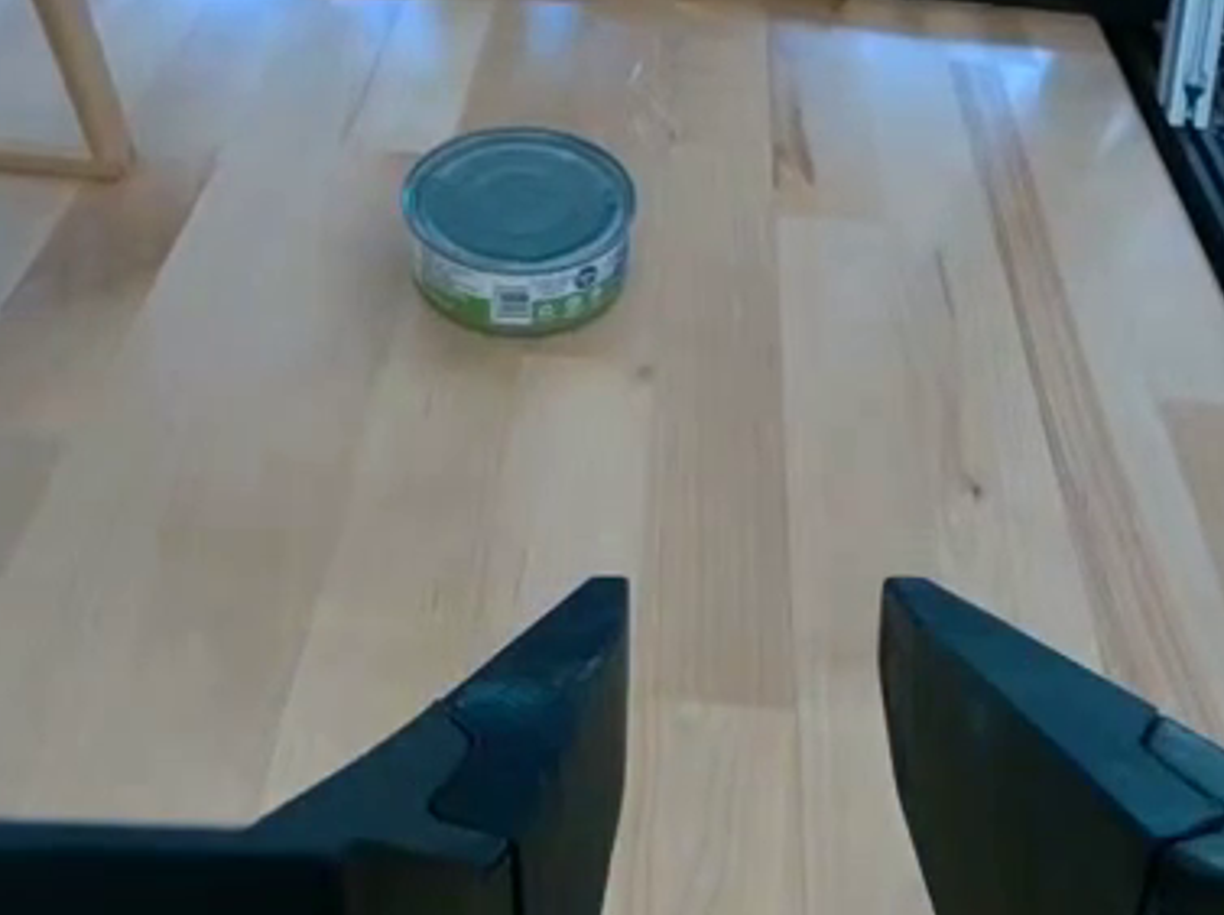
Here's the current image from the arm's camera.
estimated width of the green-labelled tin: 8 cm
camera range to the green-labelled tin: 38 cm
